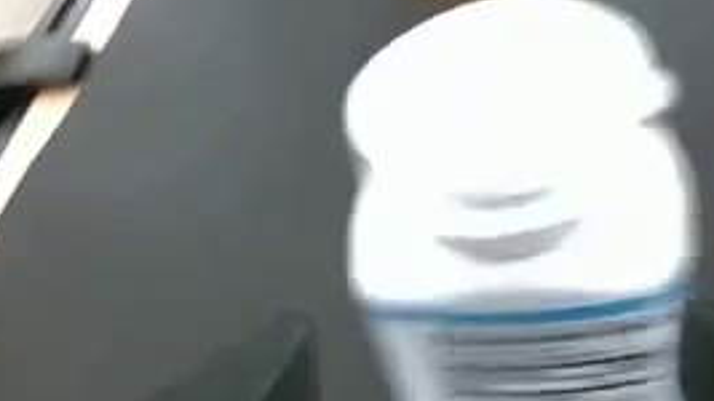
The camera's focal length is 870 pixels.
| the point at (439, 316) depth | 129 millimetres |
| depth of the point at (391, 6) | 297 millimetres |
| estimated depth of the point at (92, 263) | 241 millimetres |
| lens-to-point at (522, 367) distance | 134 millimetres |
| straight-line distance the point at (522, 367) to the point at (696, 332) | 40 millimetres |
